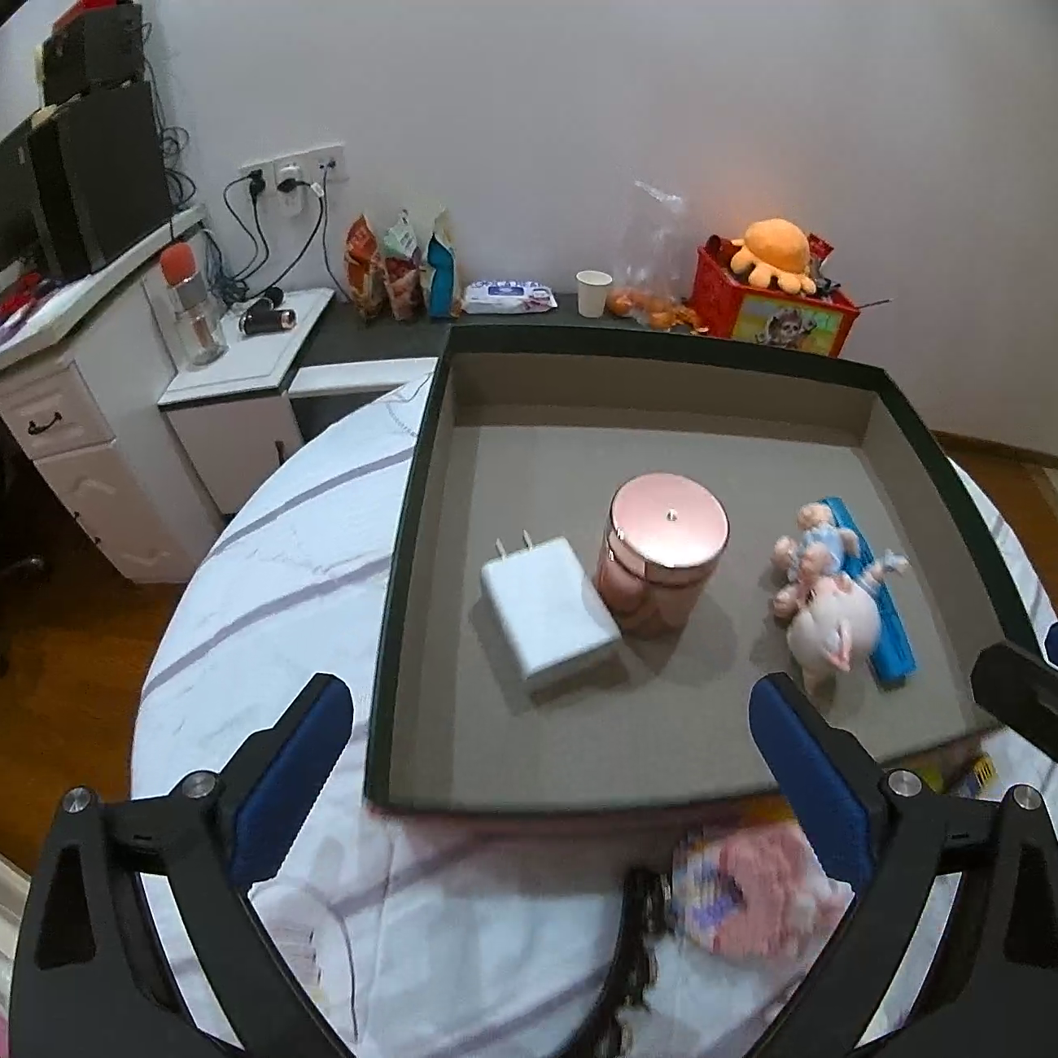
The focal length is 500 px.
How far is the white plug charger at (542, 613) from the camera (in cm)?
19.2
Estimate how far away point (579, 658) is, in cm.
18.4
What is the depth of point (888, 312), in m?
1.072
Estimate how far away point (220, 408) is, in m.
0.792
